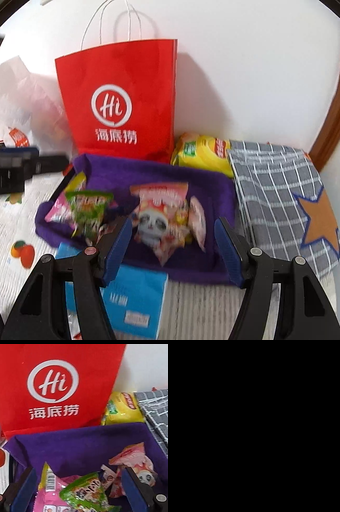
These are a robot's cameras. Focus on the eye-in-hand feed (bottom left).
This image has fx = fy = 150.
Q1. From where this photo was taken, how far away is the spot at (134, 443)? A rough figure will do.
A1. approx. 35 cm

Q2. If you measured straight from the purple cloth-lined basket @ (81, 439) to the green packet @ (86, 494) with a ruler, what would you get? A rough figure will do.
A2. approx. 17 cm

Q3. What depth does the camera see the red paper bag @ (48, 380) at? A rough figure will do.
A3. approx. 22 cm

